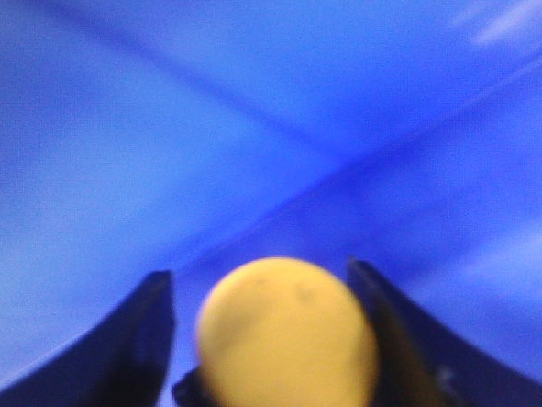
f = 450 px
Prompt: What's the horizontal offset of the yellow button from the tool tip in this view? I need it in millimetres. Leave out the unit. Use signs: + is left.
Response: -6

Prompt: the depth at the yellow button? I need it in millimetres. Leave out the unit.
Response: 109

